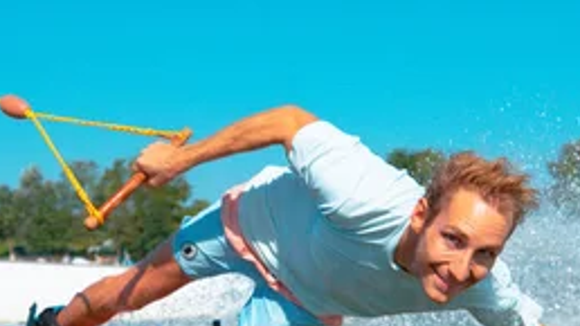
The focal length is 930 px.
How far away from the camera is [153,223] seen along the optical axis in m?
59.6

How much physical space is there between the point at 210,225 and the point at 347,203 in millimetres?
1209

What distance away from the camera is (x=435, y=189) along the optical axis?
349cm

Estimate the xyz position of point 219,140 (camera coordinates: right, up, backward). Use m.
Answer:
(-0.29, 0.09, -3.84)

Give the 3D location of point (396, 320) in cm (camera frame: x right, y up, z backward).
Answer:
(118, -176, -1043)

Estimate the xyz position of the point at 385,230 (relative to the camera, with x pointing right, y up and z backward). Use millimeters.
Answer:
(378, -270, -3739)

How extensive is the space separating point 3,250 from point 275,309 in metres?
68.1

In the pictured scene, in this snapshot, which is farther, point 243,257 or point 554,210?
point 554,210

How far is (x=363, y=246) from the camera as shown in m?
3.85

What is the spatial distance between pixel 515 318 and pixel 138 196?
55055 mm

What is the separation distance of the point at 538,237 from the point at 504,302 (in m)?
5.88

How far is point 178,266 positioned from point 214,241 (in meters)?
0.25

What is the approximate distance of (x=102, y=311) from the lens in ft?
15.9

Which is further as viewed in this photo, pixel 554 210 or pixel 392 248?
pixel 554 210

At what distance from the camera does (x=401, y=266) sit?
3836 mm

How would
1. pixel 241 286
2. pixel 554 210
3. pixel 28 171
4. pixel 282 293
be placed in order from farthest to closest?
pixel 28 171 > pixel 241 286 > pixel 554 210 > pixel 282 293

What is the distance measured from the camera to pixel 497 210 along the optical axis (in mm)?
3402

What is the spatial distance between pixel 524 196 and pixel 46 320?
111 inches

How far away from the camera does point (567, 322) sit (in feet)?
26.2

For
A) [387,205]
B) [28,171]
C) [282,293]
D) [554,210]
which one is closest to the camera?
[387,205]

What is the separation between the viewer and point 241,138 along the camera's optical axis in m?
3.83

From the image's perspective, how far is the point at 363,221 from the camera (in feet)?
12.2

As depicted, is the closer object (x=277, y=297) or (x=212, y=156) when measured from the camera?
(x=212, y=156)
